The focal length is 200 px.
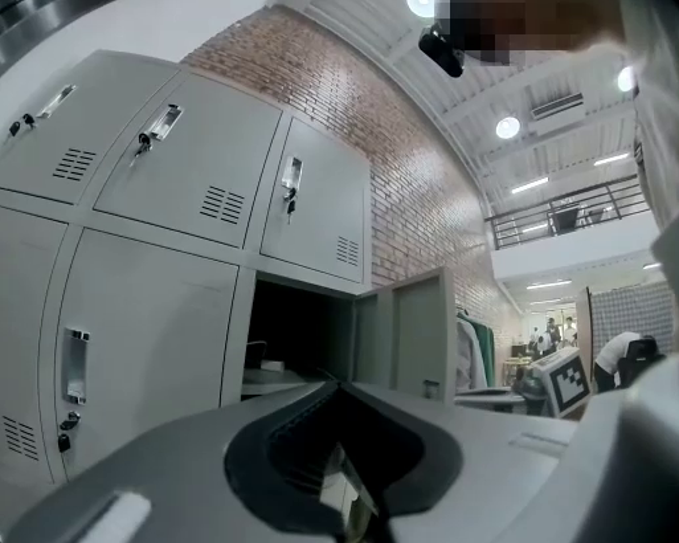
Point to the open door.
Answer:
[422, 333]

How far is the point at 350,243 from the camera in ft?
1.623

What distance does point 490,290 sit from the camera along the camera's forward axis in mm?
2894

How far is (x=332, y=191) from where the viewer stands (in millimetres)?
495

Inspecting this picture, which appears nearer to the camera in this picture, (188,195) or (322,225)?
(188,195)

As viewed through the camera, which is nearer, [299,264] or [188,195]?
[188,195]

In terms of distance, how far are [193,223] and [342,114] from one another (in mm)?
1532

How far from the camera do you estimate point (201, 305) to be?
26.6 centimetres

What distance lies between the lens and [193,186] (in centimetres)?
28.6

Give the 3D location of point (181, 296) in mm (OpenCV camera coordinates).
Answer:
(-238, 35, 248)

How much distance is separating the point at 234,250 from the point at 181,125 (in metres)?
0.293

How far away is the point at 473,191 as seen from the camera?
3083 mm

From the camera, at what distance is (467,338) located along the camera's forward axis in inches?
35.48

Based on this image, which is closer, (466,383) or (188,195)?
(188,195)

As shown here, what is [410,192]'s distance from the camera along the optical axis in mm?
1674

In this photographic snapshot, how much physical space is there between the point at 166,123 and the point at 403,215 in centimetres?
152.4

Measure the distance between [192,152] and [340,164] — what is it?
1.246 feet

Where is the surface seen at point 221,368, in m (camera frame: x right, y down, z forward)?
(-0.184, 0.153, 0.260)
